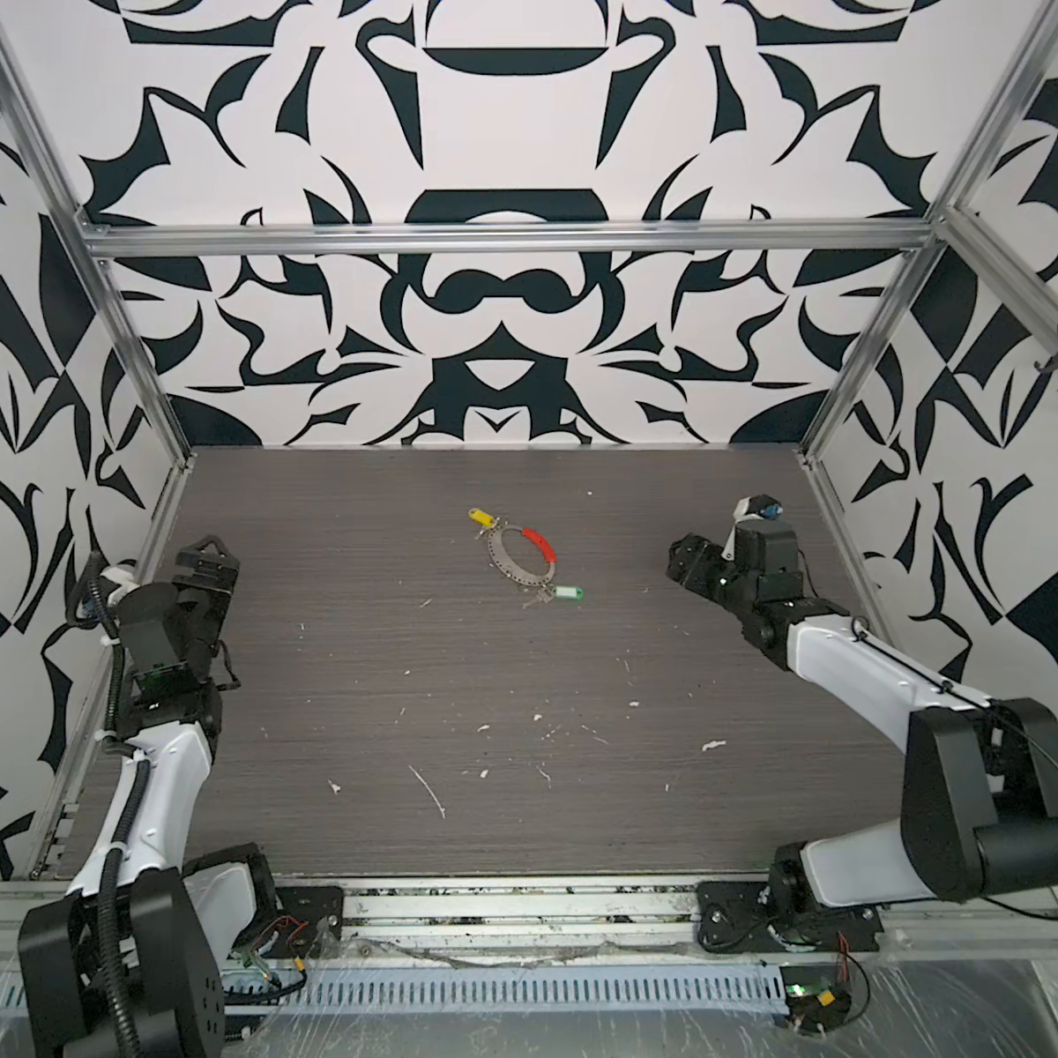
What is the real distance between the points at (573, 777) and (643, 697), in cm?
15.2
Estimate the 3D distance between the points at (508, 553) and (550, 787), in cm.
36.8
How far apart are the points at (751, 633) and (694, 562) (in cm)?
15.7
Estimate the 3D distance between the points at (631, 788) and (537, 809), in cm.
12.5
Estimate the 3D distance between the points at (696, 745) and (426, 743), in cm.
35.6
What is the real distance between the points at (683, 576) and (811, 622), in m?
0.214
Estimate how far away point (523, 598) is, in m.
1.040
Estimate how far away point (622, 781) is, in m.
0.856
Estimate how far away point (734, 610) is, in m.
0.766
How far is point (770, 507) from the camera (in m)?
0.815
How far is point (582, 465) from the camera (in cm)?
127.3
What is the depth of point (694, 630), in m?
0.991
